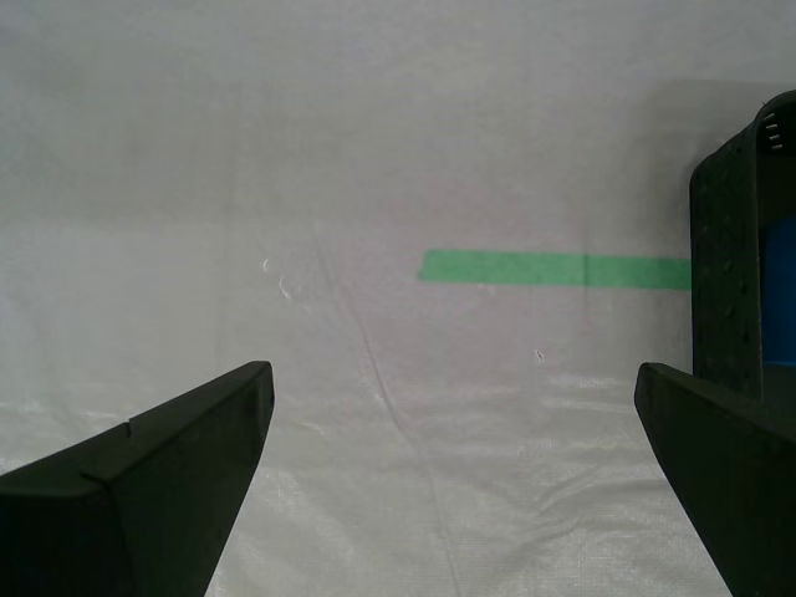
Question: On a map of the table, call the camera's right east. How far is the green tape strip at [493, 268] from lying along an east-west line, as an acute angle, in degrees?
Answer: 2

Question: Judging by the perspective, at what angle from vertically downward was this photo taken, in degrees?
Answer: 7

